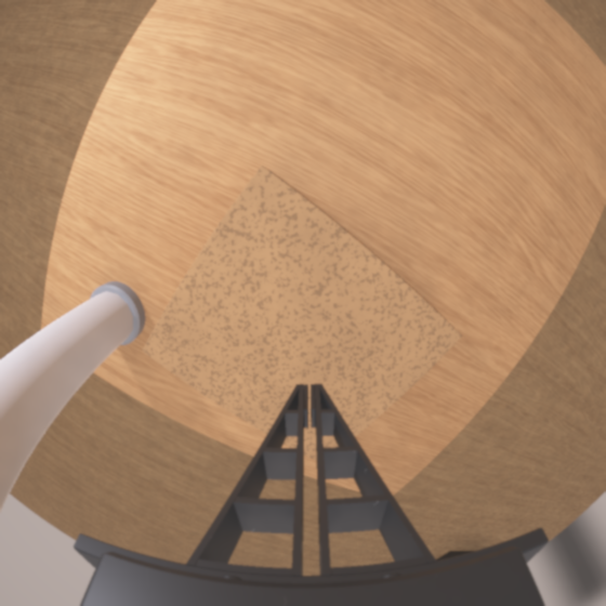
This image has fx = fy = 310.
### Is the box at column 295, row 316 less than 11cm away from where the picture was taken?
no

### distance camera the surface at column 537, row 306
Roughly 37.0cm from the viewpoint.

### Which is closer to where the photo was taken from, the surface at column 44, row 198 or the surface at column 195, row 348?
The surface at column 195, row 348 is in front.

### whats closer to the camera the surface at column 284, row 194 or the surface at column 502, row 466
It looks like the surface at column 284, row 194 is nearer.

